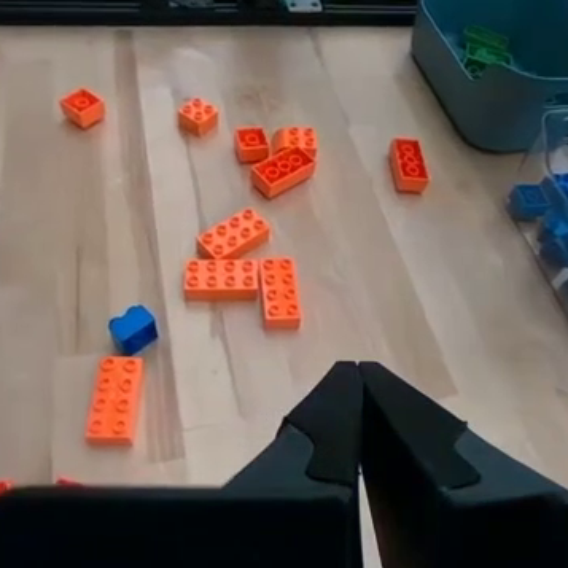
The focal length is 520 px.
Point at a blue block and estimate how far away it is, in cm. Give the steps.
Position in the image: (131, 326)
Edges: (114, 342), (153, 317)
Apparent size = √((153 - 114)² + (342 - 317)²) = 46 px
Actual size ≈ 3.5 cm
Depth = focal length × actual size / apparent size = 520 × 3.5 / 46 = 39.6 cm
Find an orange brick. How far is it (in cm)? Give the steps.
Position in the image: (121, 371)
Edges: (108, 445), (122, 356)
Apparent size = √((122 - 108)² + (445 - 356)²) = 90 px
Actual size ≈ 6.6 cm
Depth = focal length × actual size / apparent size = 520 × 6.6 / 90 = 38.1 cm
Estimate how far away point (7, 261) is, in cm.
45.4
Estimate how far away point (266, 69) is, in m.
0.659
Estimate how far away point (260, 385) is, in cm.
42.9
